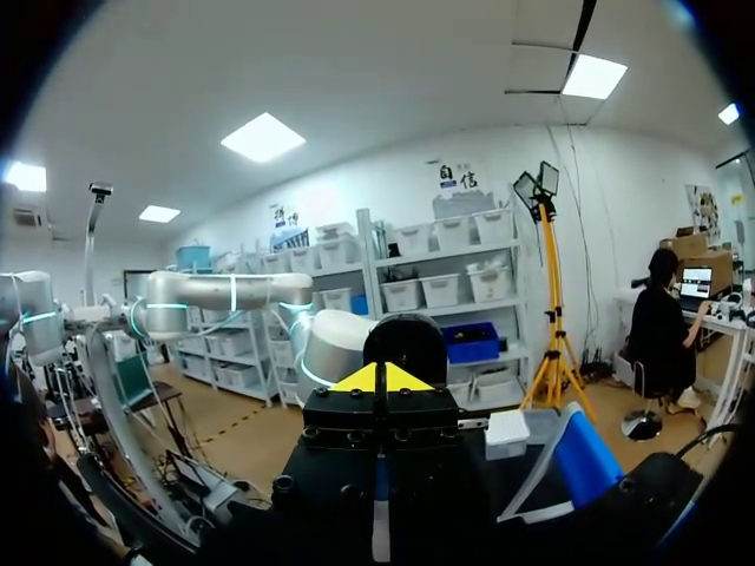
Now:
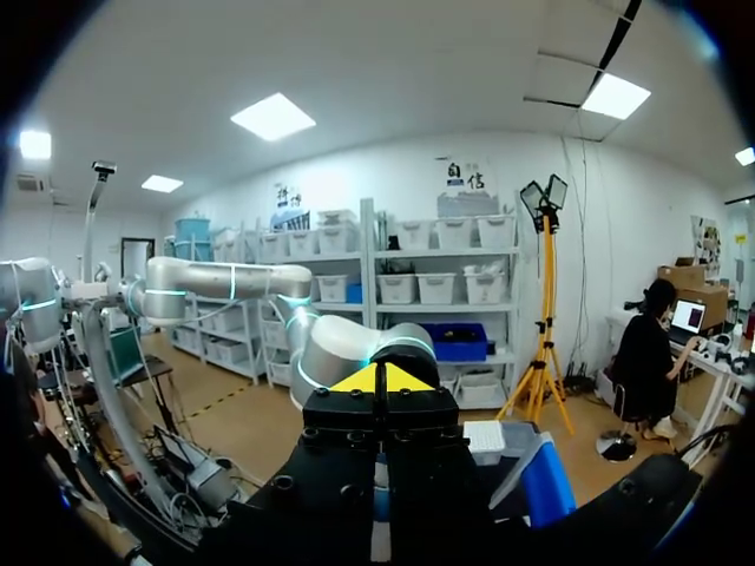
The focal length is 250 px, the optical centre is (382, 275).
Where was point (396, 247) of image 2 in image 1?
[397, 253]
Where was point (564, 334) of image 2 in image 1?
[575, 322]
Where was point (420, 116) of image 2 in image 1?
[406, 122]
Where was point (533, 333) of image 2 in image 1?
[544, 323]
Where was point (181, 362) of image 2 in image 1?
[191, 389]
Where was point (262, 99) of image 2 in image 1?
[250, 121]
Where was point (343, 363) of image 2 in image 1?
[347, 357]
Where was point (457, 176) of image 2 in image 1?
[449, 177]
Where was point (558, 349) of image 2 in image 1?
[571, 338]
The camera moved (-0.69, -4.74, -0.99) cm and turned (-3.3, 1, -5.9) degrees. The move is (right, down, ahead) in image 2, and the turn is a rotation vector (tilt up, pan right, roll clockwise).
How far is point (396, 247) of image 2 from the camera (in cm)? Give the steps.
Same point in image 1: (397, 253)
Lens distortion: small
With the camera's turn undone = (397, 253) rotated by (3.3, -1, 5.9) degrees = (396, 240)
Disparity in y = 240 - 247 = -7 px, too small to triangulate
Depth ≈ 210.5 cm
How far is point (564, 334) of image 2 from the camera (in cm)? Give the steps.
Same point in image 1: (575, 322)
Lens distortion: too large to triangulate
Depth ≈ 191.5 cm
